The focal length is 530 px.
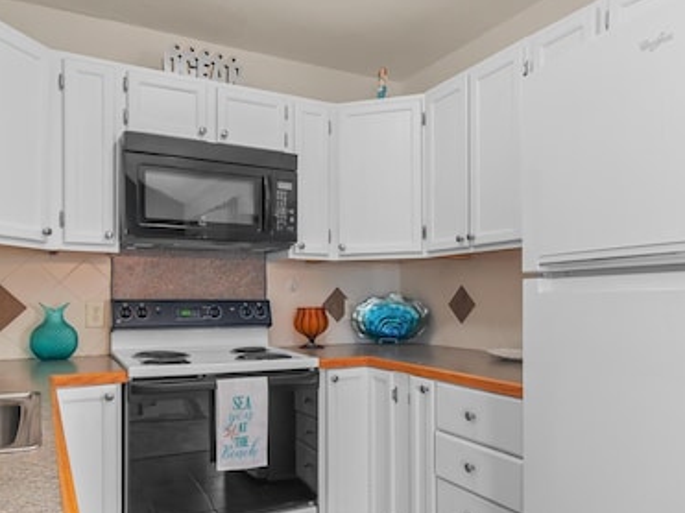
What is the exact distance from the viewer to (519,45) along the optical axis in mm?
2201

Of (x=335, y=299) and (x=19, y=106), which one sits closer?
(x=19, y=106)

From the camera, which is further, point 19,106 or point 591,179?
point 19,106

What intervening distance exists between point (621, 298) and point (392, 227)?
1624mm

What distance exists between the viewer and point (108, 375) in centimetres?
185

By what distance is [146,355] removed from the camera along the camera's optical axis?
2246 mm

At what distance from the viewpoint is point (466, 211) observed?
2.41m

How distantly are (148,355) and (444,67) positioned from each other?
2.22 m

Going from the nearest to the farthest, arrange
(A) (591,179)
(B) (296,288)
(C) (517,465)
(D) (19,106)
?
1. (A) (591,179)
2. (C) (517,465)
3. (D) (19,106)
4. (B) (296,288)

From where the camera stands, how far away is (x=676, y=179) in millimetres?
1056

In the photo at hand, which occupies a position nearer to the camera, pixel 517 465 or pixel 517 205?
pixel 517 465

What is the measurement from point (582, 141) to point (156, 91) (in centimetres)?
179

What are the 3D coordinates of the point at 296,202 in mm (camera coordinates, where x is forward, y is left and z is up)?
(2515, 223, 248)

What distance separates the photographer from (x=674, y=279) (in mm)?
1064

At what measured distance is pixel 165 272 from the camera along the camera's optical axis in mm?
2547

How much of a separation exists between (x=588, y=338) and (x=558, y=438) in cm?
24

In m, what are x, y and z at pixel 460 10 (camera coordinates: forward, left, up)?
(2.64, -0.54, 1.14)

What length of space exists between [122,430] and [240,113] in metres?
1.50

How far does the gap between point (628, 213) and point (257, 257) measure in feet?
6.36

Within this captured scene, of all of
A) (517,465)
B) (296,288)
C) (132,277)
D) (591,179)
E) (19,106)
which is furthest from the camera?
(296,288)

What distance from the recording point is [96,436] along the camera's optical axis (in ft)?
5.95

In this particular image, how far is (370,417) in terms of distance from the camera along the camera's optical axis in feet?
7.76

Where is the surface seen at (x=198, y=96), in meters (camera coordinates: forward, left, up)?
(2.43, 0.66, 0.71)
